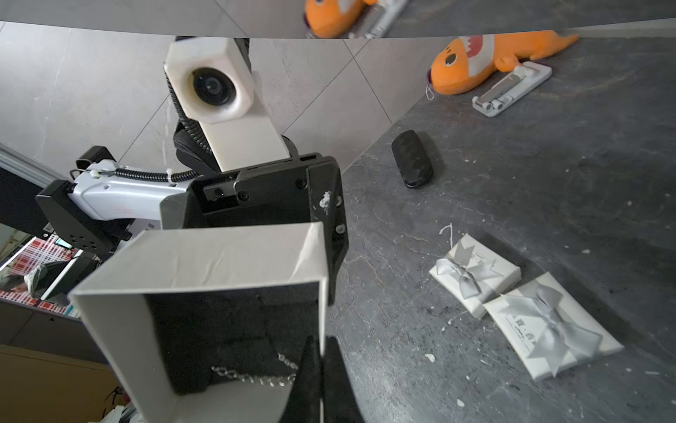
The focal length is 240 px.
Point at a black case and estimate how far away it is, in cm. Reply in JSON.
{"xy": [412, 159], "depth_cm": 34.7}
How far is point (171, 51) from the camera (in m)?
0.117
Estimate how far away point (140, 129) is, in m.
0.572
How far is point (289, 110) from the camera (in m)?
0.583
